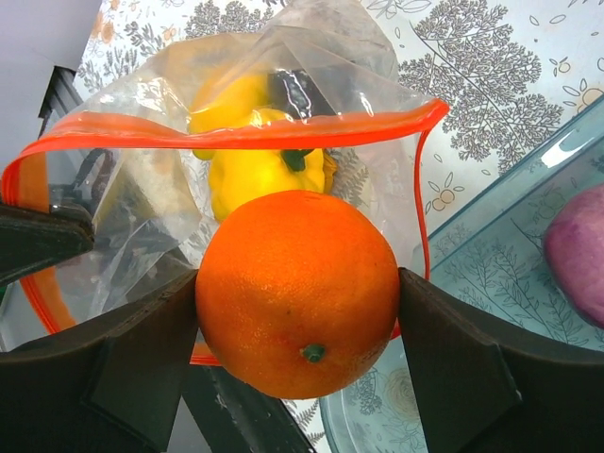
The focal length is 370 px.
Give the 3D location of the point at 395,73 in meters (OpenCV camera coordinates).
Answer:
(0.069, -0.116, 0.273)

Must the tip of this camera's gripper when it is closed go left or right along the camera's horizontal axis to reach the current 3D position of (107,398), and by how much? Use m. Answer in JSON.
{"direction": "left", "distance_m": 0.040}

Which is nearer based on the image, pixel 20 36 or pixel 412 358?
pixel 412 358

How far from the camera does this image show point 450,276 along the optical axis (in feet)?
0.83

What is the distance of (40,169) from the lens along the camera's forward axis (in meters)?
0.12

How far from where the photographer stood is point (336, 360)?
11.5 centimetres

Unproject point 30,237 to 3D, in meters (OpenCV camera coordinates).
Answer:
(-0.091, 0.002, 0.123)

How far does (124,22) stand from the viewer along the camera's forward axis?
478 millimetres

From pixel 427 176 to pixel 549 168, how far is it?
73 mm

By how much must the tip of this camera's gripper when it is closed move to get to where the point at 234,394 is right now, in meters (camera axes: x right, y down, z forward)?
(-0.067, 0.146, 0.224)

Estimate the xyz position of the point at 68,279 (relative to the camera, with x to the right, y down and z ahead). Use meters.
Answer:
(-0.098, 0.021, 0.154)

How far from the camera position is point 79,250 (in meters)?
0.14

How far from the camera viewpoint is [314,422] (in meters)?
0.32

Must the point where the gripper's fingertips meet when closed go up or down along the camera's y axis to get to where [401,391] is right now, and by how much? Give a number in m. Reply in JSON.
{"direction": "down", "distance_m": 0.100}

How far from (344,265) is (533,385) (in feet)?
0.20

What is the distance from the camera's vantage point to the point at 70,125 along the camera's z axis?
0.343ft

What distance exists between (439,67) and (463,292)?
156mm

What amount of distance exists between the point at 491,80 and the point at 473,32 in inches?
1.41

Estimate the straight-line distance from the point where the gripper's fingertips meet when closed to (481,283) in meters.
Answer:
0.15

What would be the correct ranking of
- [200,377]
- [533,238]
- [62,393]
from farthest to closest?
[200,377]
[533,238]
[62,393]

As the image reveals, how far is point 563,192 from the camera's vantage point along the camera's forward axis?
217 mm

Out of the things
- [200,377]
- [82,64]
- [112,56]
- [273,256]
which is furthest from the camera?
[82,64]

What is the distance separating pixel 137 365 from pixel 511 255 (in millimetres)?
224

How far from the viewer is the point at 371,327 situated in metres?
0.12

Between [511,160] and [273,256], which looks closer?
[273,256]

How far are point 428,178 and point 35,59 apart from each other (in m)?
0.61

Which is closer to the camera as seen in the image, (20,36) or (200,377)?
(200,377)
